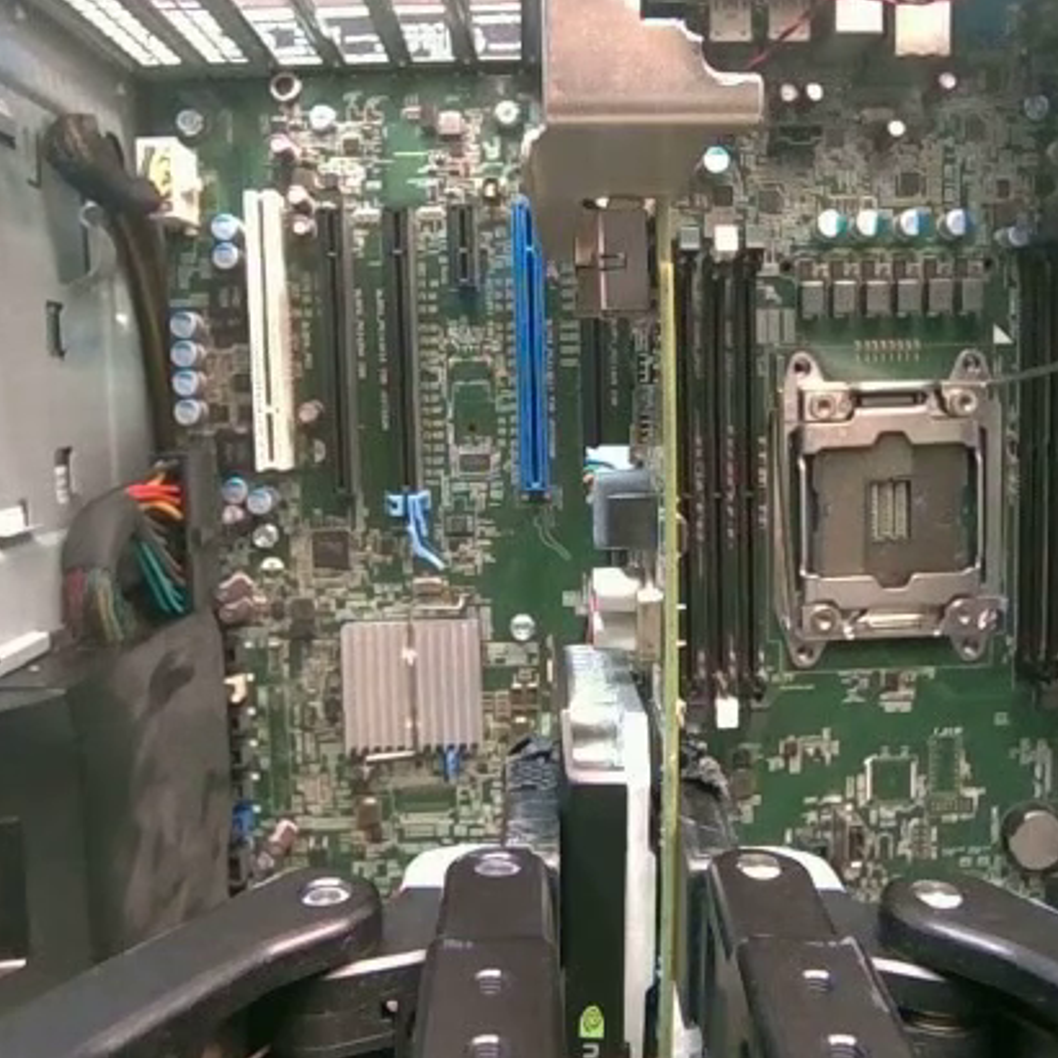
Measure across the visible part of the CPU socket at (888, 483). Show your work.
Physical size ≈ 8.4 cm
Opposite edges: (887, 384), (891, 639)
Size in pixels = sqrt((891 - 887)^2 + (639 - 384)^2) = 255 px
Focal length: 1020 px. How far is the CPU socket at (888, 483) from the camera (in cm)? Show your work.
Distance = focal length * physical size / size in pixels = 1020 * 8.4 / 255 = 33.6 cm
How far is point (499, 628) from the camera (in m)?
0.334
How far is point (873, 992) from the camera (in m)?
0.081
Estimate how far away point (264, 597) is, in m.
0.331
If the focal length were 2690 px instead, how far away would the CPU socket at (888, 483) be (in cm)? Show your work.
Distance = focal length * physical size / size in pixels = 2690 * 8.4 / 255 = 88.6 cm
